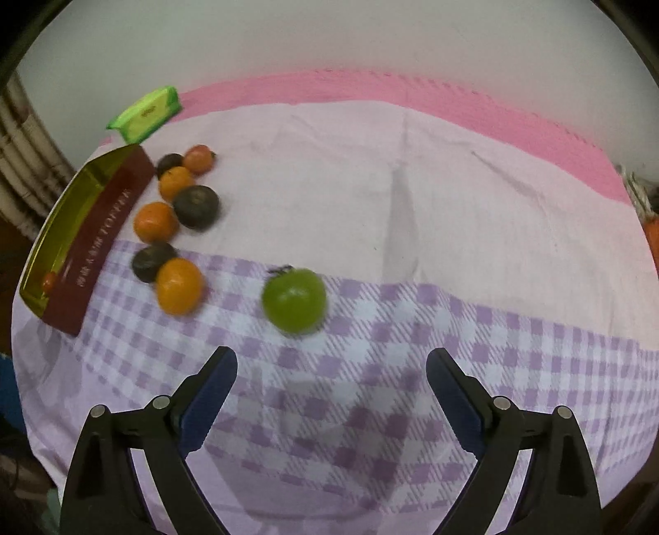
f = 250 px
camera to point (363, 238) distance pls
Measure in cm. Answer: Approx. 17.6 cm.
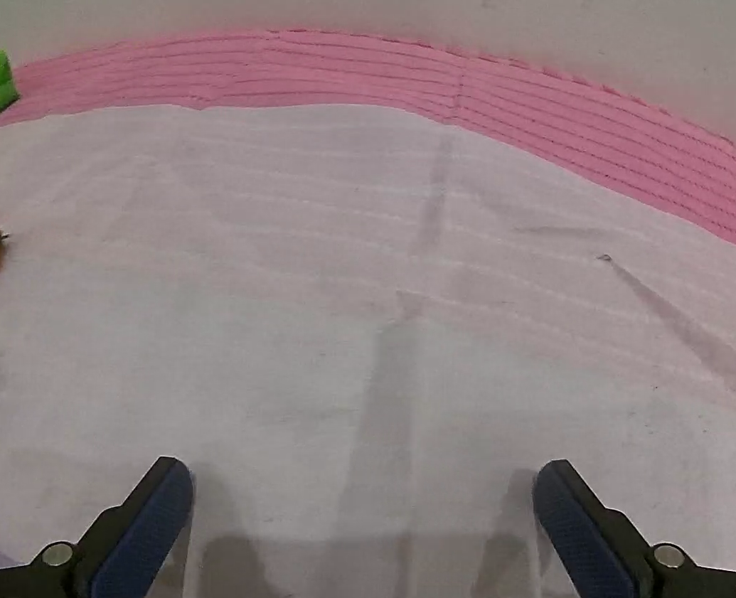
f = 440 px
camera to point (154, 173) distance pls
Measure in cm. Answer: Approx. 19.2 cm.
